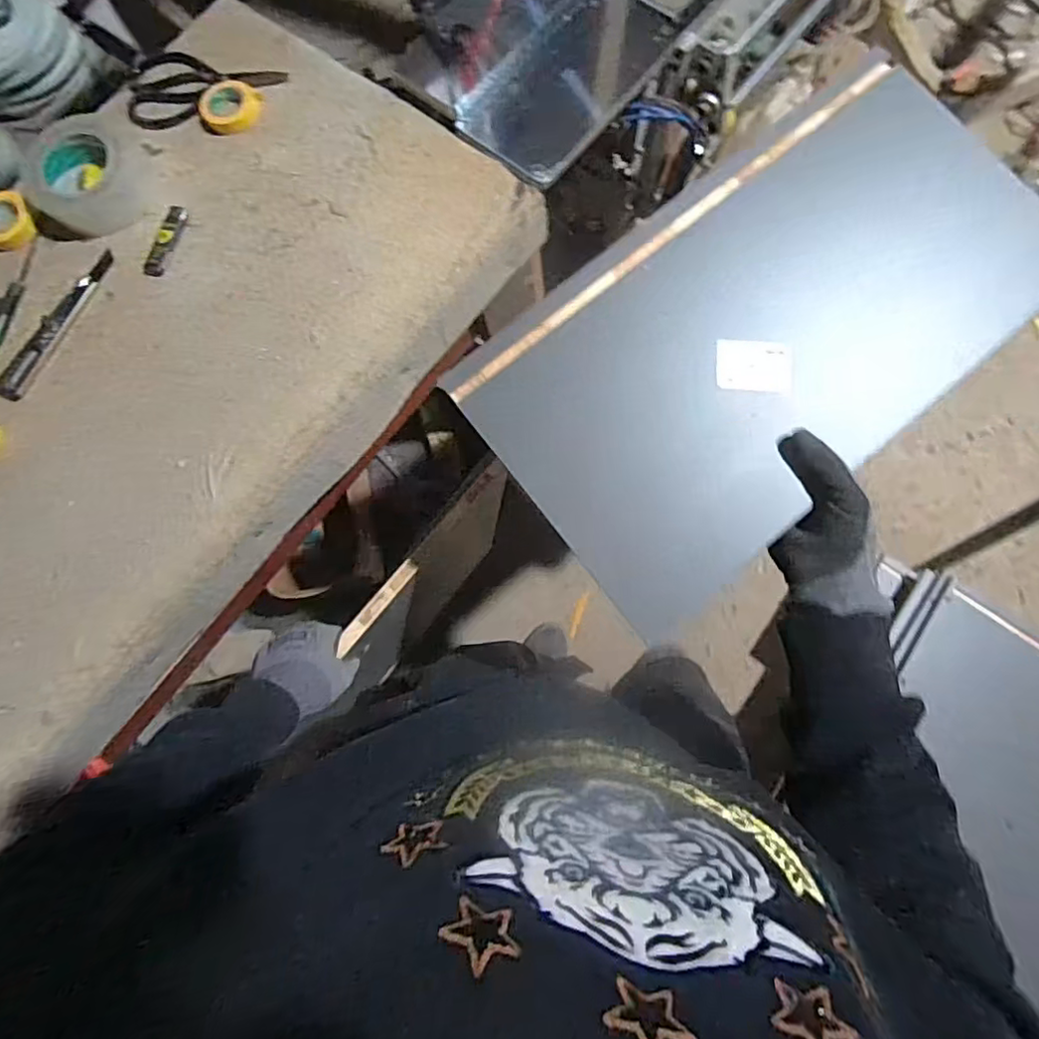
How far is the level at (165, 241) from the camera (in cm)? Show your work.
Edges: (181, 206), (148, 276)
True size: about 8.7 cm
Size in pixels = sqrt((181 - 148)^2 + (276 - 206)^2) = 77 px
Focal length: about 620 px
Distance from the camera = focal length * true size / size in pixels = 620 * 8.7 / 77 = 70.1 cm
